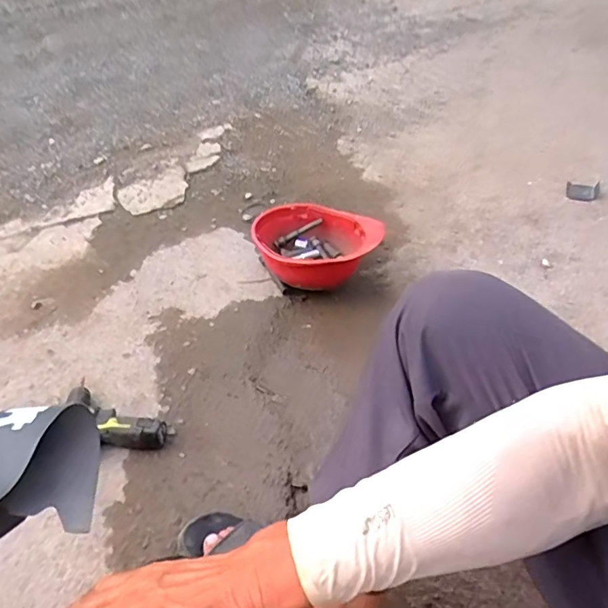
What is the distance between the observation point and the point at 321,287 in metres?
1.083

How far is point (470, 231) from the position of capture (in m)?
1.241

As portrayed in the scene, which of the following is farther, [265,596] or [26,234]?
[26,234]

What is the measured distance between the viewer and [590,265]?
108.8 centimetres

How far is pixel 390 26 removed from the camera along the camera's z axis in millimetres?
2014

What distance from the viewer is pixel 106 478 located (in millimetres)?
844

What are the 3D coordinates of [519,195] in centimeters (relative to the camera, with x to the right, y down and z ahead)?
(54.9, -27.7, 129.7)

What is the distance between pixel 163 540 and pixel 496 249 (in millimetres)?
910

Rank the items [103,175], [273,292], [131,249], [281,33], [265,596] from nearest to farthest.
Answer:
[265,596] → [273,292] → [131,249] → [103,175] → [281,33]

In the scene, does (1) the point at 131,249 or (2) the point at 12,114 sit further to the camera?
(2) the point at 12,114

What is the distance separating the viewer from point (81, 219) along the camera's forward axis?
4.372ft

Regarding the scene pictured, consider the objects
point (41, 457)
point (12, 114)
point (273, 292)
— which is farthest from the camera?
point (12, 114)

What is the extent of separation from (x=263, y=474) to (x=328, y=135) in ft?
3.557

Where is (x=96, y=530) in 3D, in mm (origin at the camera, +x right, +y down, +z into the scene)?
(-319, 348, 782)

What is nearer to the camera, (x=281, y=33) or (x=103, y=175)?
(x=103, y=175)

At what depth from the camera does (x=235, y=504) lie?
2.658ft

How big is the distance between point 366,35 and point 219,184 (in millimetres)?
951

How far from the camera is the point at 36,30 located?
2.279m

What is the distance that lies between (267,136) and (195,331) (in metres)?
0.767

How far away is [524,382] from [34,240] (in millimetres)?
1241

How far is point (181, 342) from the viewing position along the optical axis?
1.032 meters

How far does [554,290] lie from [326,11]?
163.2cm

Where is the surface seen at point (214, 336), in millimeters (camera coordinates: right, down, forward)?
(-182, 67, 1043)
